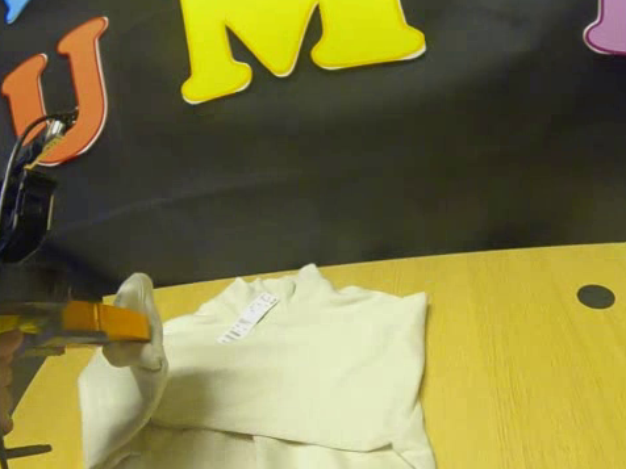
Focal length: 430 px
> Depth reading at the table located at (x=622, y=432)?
about 0.282m
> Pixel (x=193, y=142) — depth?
about 0.652m
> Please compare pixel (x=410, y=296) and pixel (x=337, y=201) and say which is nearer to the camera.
pixel (x=410, y=296)
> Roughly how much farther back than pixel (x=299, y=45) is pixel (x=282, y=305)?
about 0.096m
